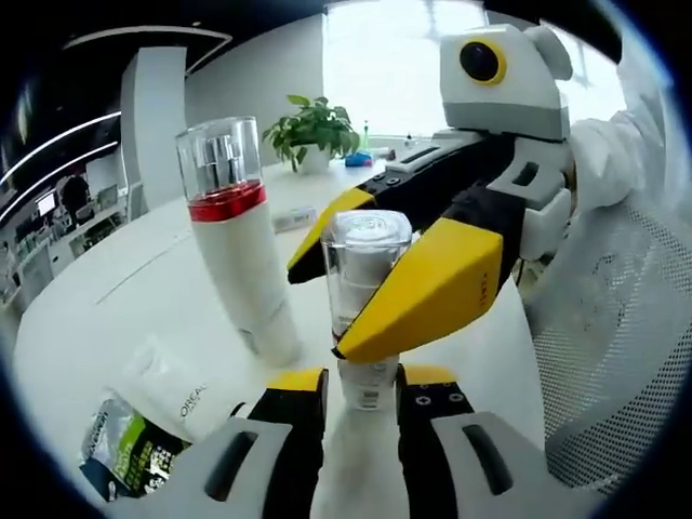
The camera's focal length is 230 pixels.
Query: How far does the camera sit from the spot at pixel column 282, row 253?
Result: 1.0 feet
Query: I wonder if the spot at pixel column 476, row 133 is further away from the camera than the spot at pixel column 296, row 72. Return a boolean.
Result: false
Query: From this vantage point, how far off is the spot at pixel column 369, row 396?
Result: 0.3 feet
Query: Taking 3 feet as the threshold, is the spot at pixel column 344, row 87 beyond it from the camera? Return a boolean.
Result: true
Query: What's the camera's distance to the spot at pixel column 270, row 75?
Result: 6.4 feet
